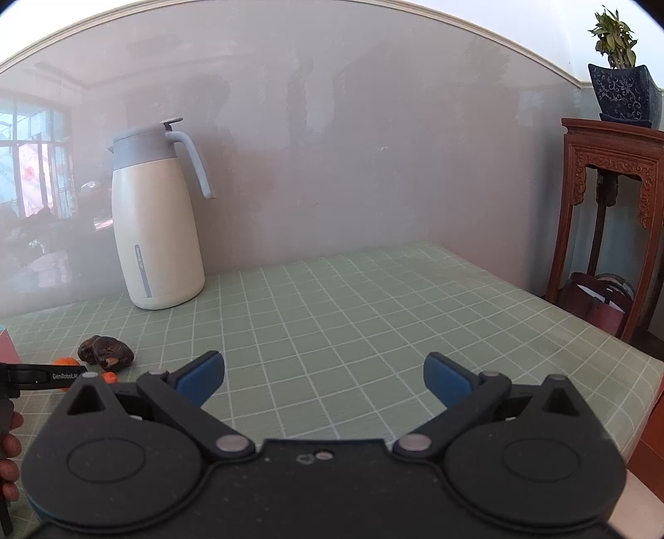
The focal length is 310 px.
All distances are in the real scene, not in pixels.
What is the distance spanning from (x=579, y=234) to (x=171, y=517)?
1.291m

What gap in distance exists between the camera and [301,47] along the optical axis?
1.430 feet

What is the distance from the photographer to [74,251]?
1.409ft

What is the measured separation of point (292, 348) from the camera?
1.024ft

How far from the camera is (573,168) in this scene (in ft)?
1.786

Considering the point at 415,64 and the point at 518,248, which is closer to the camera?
the point at 415,64

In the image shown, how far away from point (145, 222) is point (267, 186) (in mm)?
224

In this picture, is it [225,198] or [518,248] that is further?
[518,248]

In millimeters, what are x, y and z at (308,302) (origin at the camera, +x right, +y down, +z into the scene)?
(-21, 28, 401)

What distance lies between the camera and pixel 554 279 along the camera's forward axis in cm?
67.3

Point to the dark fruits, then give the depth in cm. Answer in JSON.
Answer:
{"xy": [106, 353], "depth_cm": 25.7}

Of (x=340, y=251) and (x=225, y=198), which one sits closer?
(x=225, y=198)

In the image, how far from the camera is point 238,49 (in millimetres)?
405

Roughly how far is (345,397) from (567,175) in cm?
76.4

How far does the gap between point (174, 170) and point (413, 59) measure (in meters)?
0.511

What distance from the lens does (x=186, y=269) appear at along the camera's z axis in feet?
1.336

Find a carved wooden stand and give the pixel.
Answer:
(606, 186)

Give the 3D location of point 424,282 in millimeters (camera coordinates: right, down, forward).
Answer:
(144, 2, 435)

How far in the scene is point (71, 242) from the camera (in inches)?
16.62
